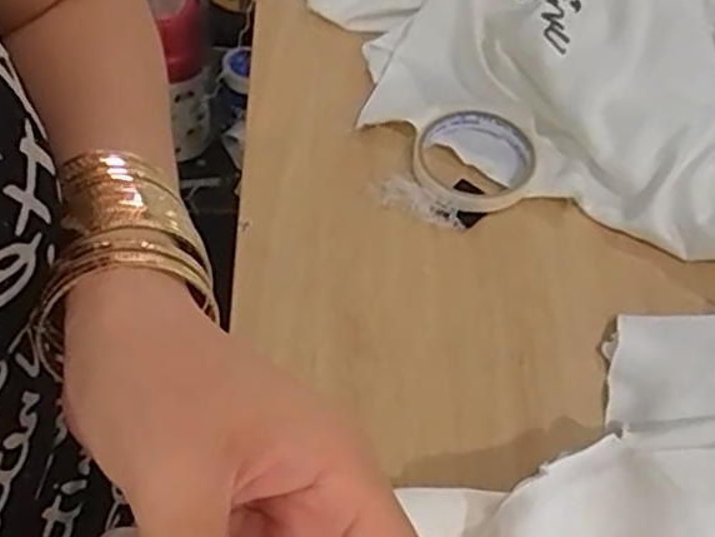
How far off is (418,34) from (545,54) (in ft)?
0.36

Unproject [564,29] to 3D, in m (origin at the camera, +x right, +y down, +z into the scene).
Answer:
(0.145, -0.163, 0.570)

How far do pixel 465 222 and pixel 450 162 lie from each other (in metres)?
0.06

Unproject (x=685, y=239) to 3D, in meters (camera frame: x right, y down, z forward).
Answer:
(0.224, -0.016, 0.537)

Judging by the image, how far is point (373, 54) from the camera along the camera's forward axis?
0.64 m

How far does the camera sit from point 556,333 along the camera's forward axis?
496mm

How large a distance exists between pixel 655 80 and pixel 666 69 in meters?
0.01

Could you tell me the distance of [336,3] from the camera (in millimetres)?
662

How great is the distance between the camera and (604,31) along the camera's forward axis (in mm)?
601

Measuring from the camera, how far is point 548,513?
1.100 ft

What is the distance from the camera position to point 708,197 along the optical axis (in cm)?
53.9

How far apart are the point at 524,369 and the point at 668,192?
6.70 inches

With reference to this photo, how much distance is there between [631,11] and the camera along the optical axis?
59.2cm

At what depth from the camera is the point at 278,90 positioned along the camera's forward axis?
1.993 feet

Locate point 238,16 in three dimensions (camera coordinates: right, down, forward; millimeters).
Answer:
(-159, -325, 1080)

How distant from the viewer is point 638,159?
552mm
